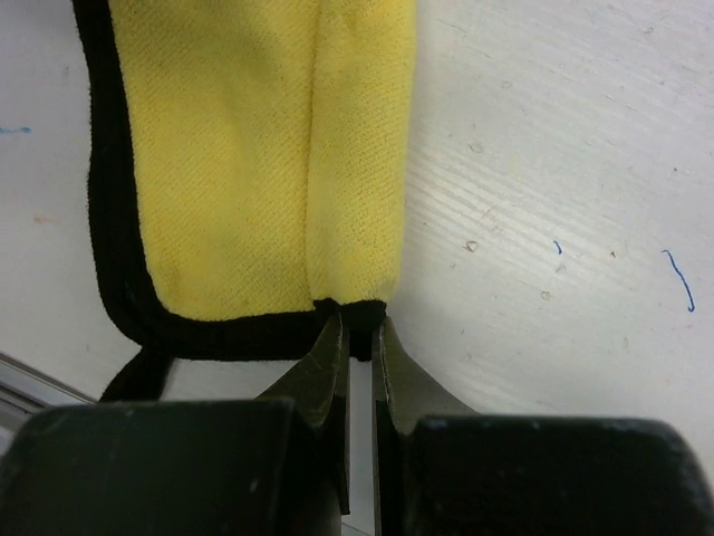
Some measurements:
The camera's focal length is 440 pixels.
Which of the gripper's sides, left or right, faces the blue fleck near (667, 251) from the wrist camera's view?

Right

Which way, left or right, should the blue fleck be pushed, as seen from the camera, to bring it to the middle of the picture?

Left

